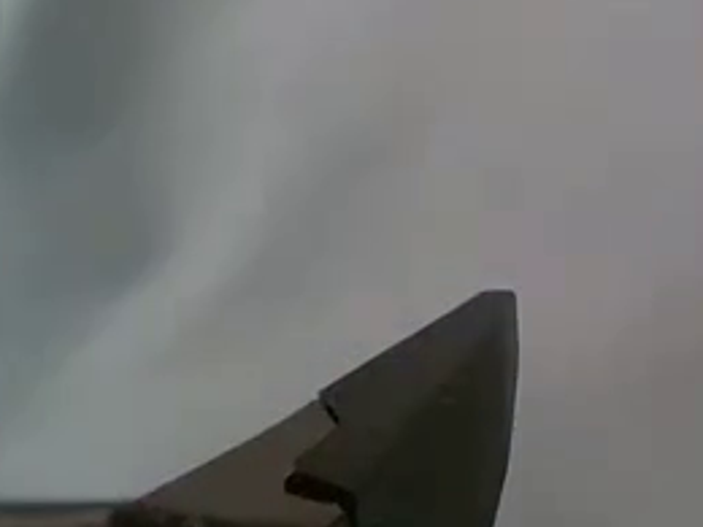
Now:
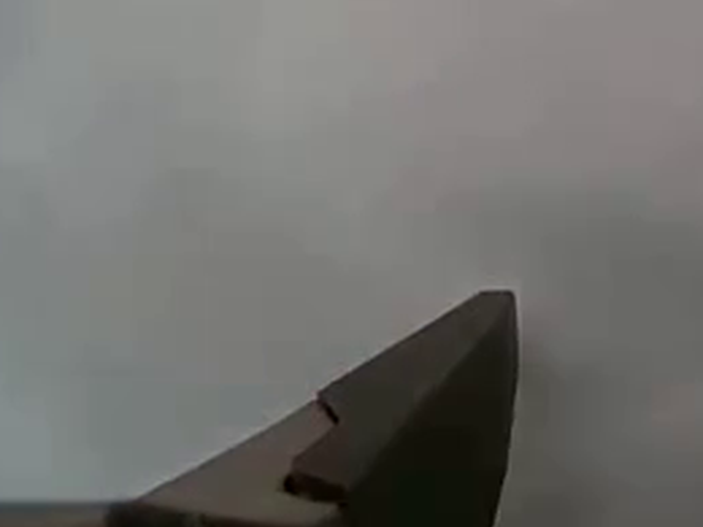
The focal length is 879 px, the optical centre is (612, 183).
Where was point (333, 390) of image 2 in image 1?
on the gripper
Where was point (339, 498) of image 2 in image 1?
on the gripper
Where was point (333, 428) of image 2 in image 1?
on the gripper
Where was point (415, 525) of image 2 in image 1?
on the gripper
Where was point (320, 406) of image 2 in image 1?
on the gripper
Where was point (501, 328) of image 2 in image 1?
on the gripper
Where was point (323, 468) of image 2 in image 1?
on the gripper
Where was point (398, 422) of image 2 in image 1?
on the gripper
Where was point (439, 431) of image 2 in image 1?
on the gripper
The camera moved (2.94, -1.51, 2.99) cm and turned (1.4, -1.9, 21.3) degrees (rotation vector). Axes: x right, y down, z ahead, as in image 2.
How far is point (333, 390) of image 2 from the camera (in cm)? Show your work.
Match in image 1: it moves with the camera, so can't triangulate
Depth by eye ~ 7.6 cm
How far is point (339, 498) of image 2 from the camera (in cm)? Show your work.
Match in image 1: it moves with the camera, so can't triangulate
Depth by eye ~ 5.8 cm
